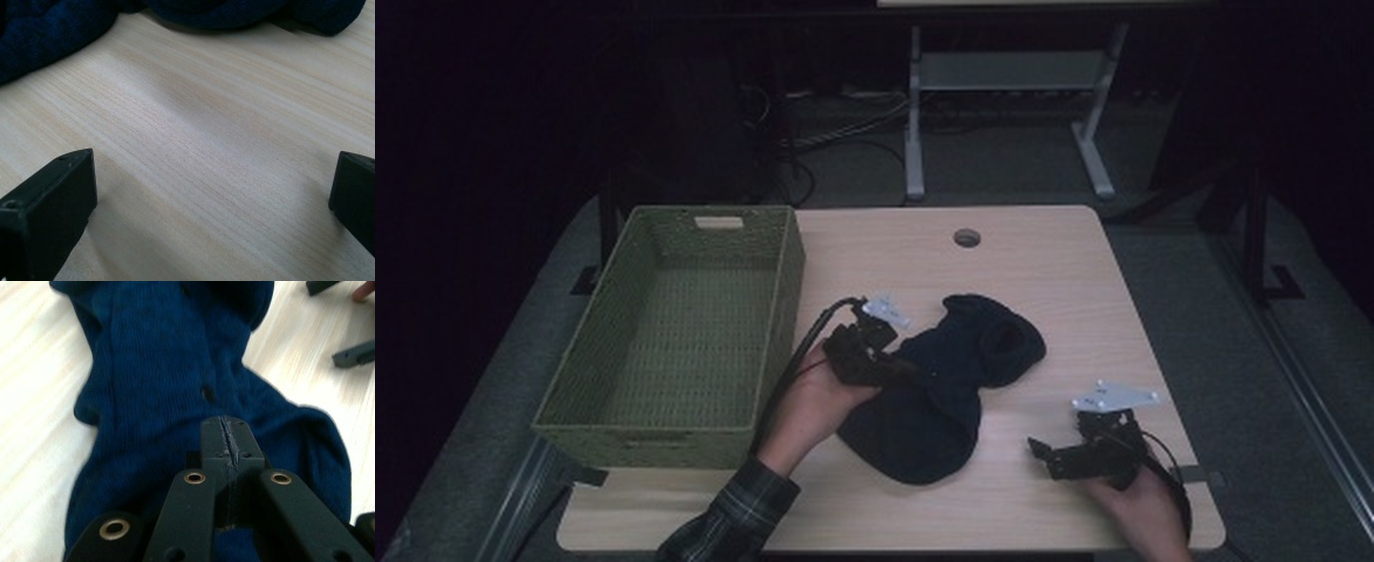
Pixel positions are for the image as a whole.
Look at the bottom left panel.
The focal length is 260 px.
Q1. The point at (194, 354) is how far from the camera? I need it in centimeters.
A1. ~17 cm

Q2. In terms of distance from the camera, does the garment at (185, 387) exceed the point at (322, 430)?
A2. No

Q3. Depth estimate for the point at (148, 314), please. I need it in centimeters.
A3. ~17 cm

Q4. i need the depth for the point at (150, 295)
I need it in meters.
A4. ~0.17 m

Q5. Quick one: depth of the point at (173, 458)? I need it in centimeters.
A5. ~12 cm

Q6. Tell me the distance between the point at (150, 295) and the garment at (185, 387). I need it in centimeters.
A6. ~7 cm

